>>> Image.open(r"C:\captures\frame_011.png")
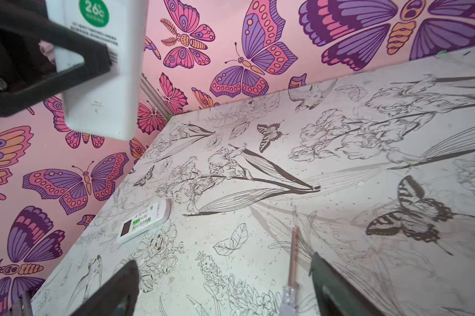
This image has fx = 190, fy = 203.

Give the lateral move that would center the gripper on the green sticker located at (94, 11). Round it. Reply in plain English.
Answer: Centering the tool tip on the green sticker located at (94, 11) calls for a sideways translation of 8 centimeters to the left.
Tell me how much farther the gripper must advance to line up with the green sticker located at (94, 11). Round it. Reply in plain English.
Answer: The approach-axis offset between the TCP and the green sticker located at (94, 11) is 8 centimeters.
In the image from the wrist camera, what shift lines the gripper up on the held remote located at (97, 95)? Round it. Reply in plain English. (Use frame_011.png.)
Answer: You point straight at the held remote located at (97, 95) after moving 9 centimeters to the left and 7 centimeters up.
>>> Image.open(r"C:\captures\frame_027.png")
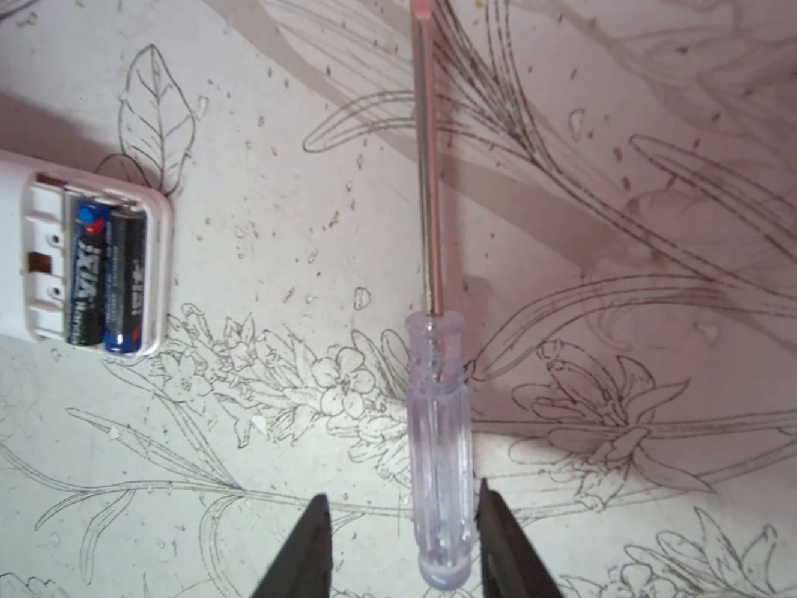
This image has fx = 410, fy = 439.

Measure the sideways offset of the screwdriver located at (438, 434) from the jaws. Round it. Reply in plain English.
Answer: Measured left/right from the fingertips, the screwdriver located at (438, 434) sits 1 centimeter to the right.
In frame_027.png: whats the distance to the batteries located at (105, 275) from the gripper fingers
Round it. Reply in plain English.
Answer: Straight-line range from the fingertips to the batteries located at (105, 275): 11 centimeters.
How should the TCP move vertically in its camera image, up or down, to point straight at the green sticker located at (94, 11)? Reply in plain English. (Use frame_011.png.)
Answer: In image space, the end effector points at the green sticker located at (94, 11) after moving up.
